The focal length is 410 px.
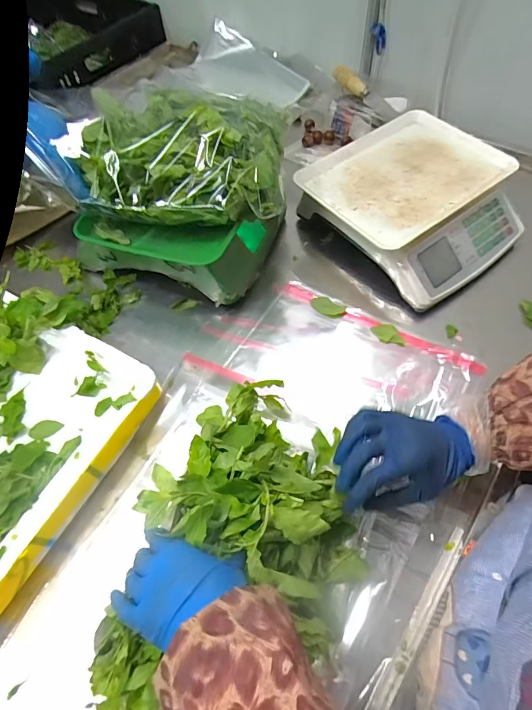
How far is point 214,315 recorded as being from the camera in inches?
24.61

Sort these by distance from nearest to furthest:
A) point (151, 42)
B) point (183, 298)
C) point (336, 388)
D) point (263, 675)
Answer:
point (263, 675), point (336, 388), point (183, 298), point (151, 42)

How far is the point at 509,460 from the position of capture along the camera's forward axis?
383mm

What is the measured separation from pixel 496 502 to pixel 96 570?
1.418 ft

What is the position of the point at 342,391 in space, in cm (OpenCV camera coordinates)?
(10.1, 4.8, 53.9)

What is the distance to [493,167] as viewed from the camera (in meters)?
0.626

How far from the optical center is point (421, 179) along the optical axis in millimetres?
623

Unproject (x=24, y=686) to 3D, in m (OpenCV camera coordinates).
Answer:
(-0.227, 0.312, 0.386)

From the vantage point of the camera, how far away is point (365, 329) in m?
0.579

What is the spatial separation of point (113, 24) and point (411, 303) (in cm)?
118.9

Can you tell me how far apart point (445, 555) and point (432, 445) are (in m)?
0.133

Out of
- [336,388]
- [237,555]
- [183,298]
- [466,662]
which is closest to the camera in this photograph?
[466,662]

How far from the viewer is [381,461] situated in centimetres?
36.9

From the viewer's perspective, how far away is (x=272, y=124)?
1.812ft

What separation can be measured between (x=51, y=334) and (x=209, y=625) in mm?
413

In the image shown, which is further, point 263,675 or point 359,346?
point 359,346

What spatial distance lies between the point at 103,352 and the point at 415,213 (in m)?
0.468

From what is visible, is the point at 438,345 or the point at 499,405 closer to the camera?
the point at 499,405

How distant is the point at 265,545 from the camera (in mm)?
378

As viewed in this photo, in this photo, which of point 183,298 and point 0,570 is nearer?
point 0,570

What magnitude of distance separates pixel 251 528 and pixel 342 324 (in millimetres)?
322

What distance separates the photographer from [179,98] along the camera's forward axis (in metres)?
0.555

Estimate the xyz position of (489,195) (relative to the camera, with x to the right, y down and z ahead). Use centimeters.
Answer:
(33.0, -23.5, 60.4)
